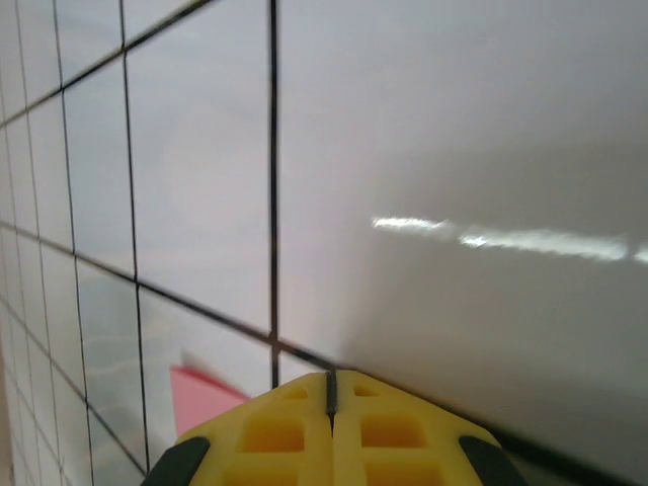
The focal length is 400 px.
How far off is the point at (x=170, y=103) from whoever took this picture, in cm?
About 14.2 cm.

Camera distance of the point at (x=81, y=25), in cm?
About 20.1 cm.

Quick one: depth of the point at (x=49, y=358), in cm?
About 33.8 cm.

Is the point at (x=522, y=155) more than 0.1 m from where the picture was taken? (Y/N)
N.

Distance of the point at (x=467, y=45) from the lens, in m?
About 0.067 m.

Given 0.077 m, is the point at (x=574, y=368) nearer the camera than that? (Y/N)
Y.

